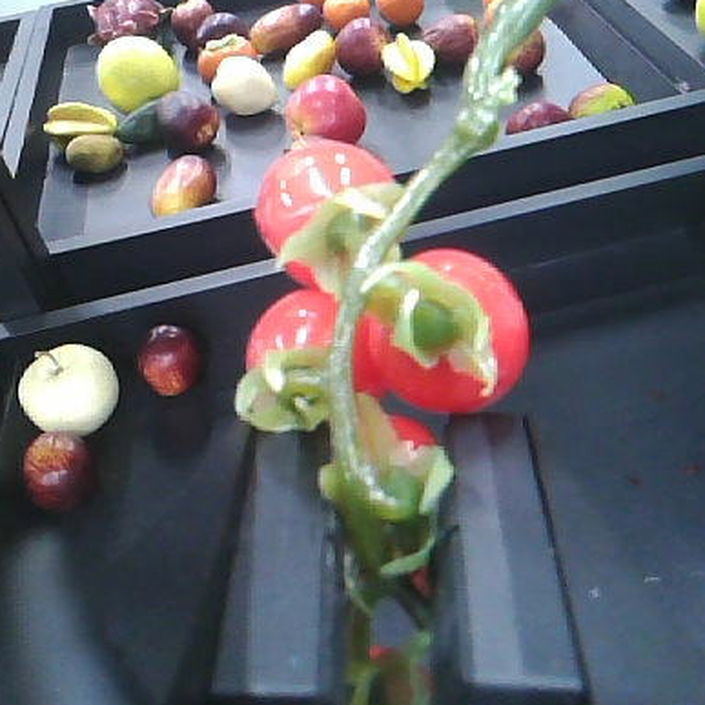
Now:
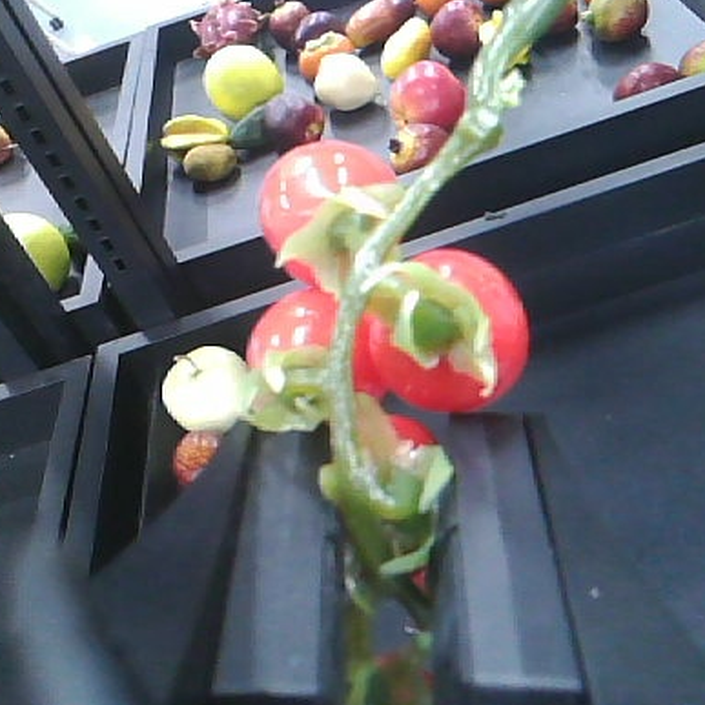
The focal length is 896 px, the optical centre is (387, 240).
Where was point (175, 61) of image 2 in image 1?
[67, 44]
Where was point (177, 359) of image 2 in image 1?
[38, 355]
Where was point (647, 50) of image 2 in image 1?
[540, 89]
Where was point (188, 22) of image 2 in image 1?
[85, 7]
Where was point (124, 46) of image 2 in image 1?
[14, 23]
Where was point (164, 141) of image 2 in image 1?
[47, 126]
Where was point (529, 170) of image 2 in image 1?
hidden
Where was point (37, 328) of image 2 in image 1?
out of view
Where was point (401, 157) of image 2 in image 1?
hidden
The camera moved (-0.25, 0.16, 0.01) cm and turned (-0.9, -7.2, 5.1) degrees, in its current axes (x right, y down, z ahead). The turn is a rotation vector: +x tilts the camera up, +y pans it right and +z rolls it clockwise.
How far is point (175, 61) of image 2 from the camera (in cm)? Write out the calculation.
In image 1: (67, 44)
Lens distortion: small
Corrected for the turn = (67, 44) rotated by (0.9, 7.2, -5.1) degrees = (172, 60)
Parallax in x = 172 - 175 = -3 px, too small to triangulate
Depth ~ 157.6 cm
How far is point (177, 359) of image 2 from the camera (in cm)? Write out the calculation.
In image 1: (38, 355)
Lens distortion: small
Corrected for the turn = (38, 355) rotated by (0.9, 7.2, -5.1) degrees = (173, 361)
Parallax in x = 173 - 177 = -4 px, too small to triangulate
Depth ~ 91.5 cm
